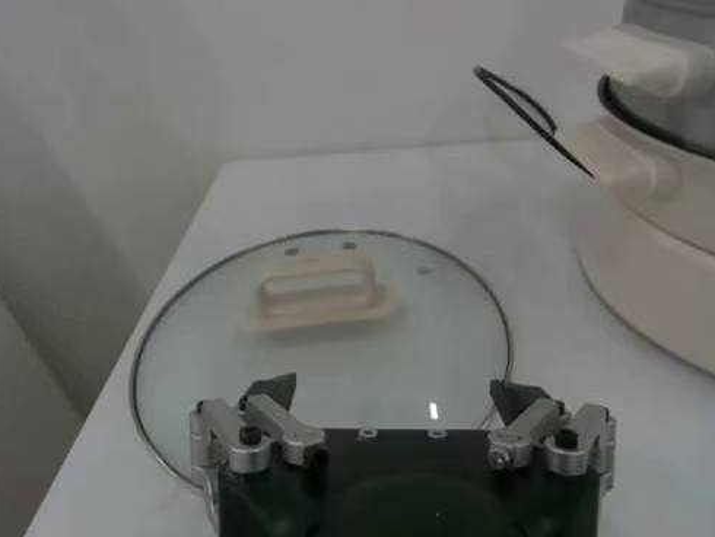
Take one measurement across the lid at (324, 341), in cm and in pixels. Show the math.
Actual span ≈ 28.5 cm
Endpoints: (131, 376), (500, 310)
Span in the image = √((500 − 131)² + (376 − 310)²) = 375 px
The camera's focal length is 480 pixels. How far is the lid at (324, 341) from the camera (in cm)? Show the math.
Depth = focal length × actual span / span in the image = 480 × 28.5 / 375 = 36.5 cm
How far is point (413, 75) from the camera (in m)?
0.583
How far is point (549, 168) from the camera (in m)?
0.566
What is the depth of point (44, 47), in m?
0.556
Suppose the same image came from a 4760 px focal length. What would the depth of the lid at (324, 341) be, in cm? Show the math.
Depth = focal length × actual span / span in the image = 4760 × 28.5 / 375 = 361.8 cm
